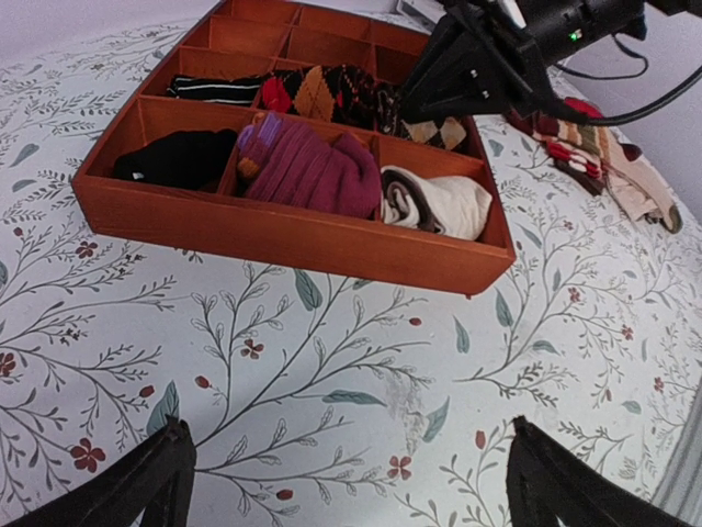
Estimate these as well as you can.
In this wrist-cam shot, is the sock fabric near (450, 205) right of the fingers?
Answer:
Yes
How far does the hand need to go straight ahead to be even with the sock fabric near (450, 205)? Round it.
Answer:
16 cm
